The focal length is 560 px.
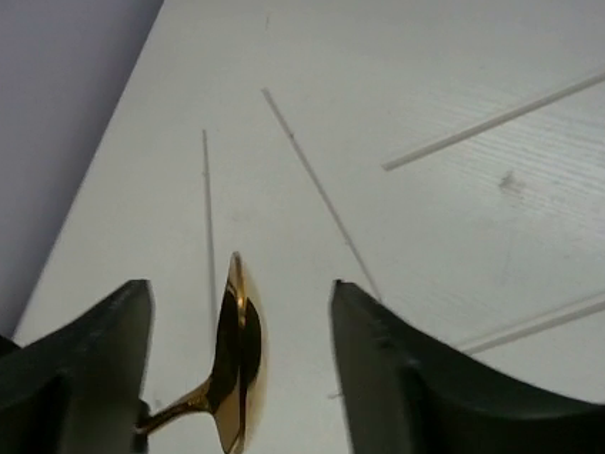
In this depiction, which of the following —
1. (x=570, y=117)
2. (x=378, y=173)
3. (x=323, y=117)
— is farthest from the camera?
(x=323, y=117)

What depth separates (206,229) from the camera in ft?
1.738

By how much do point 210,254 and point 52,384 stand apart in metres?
0.446

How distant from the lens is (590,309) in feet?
1.091

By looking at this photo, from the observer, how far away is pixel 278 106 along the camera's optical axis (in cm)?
51.0

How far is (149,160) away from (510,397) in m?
0.576

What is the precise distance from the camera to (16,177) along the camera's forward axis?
2.161 feet

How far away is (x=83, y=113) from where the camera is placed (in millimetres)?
686

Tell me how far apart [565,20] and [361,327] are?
34.1 cm

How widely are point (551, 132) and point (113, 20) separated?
52.7 centimetres

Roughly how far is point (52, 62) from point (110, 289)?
28.1cm

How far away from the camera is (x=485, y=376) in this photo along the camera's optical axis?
86 mm

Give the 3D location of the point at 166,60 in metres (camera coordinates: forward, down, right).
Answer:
(0.632, -0.192, -0.157)

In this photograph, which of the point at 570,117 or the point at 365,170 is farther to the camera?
the point at 365,170

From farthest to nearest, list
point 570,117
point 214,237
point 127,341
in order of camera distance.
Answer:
point 214,237 → point 570,117 → point 127,341

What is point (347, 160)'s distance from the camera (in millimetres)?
453

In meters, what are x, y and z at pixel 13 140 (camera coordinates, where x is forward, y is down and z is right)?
(0.638, -0.104, -0.347)

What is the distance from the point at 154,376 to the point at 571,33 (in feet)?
1.433

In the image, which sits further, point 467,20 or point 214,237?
point 214,237

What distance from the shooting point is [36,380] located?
0.079m

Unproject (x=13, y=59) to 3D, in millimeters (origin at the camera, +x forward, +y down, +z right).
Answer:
(603, -192, -329)

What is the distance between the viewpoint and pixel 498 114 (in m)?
0.389

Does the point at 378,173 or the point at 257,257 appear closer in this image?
the point at 378,173
